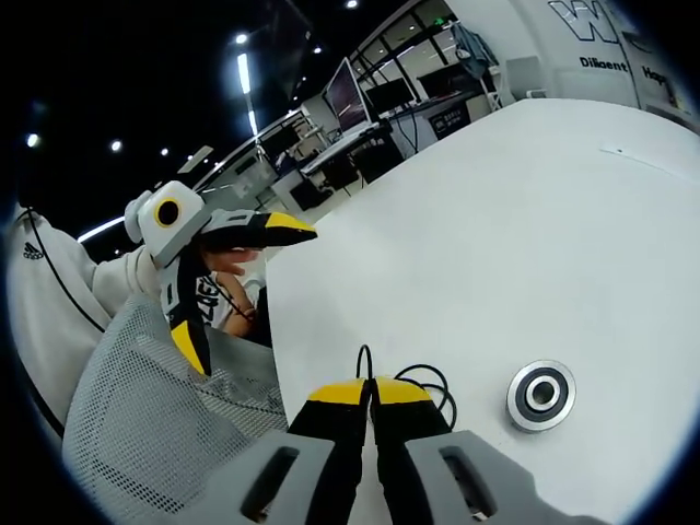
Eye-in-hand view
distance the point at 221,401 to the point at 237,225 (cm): 17
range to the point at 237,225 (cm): 20
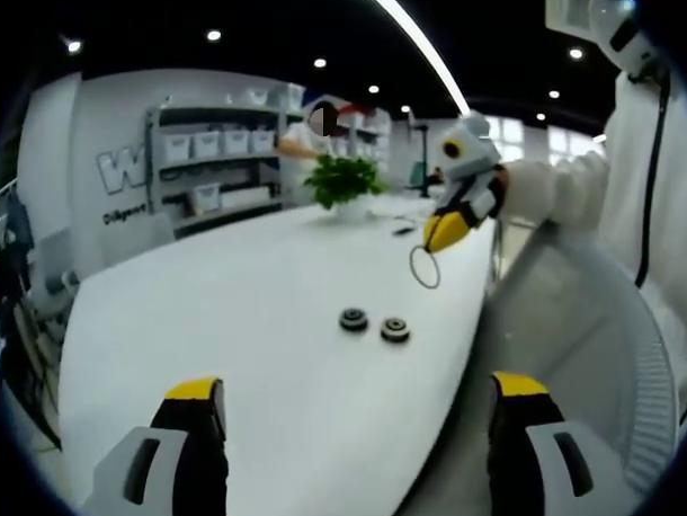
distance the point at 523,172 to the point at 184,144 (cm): 235
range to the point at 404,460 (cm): 15
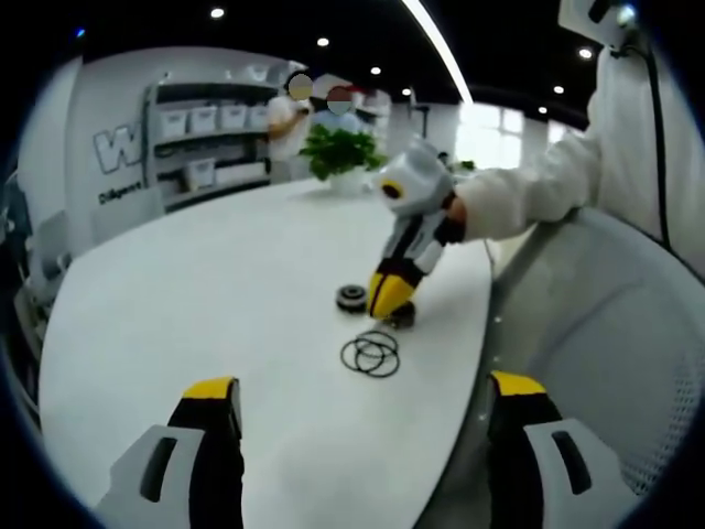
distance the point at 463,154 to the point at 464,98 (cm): 133
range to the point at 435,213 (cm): 24
